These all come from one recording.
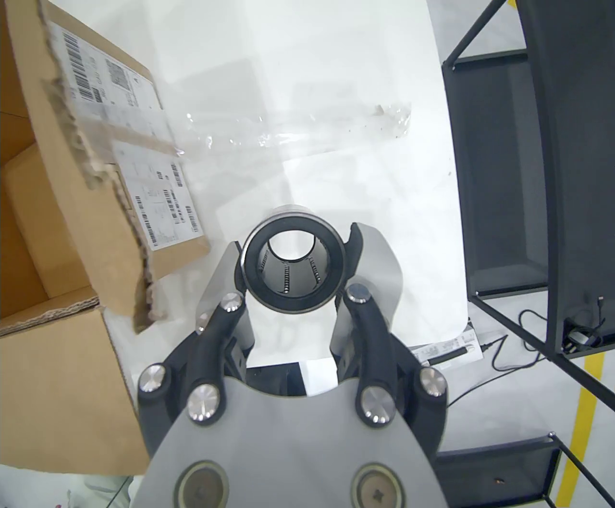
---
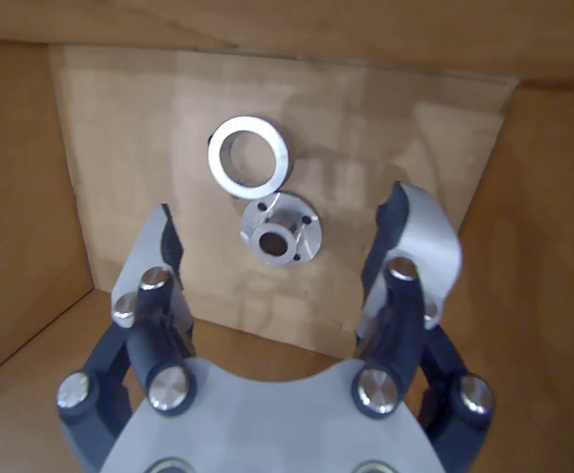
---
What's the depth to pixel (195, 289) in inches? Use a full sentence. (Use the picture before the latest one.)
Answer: The range from the camera to pixel (195, 289) is 12.5 inches.
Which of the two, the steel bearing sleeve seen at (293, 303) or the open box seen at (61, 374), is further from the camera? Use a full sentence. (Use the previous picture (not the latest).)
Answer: Seen from the camera, of the steel bearing sleeve seen at (293, 303) and the open box seen at (61, 374) the further one is the open box.
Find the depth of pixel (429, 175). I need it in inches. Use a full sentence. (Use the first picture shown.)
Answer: The depth of pixel (429, 175) is 9.9 inches.
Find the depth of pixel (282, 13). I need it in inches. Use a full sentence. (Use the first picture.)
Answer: Pixel (282, 13) sits 9.2 inches from the camera.
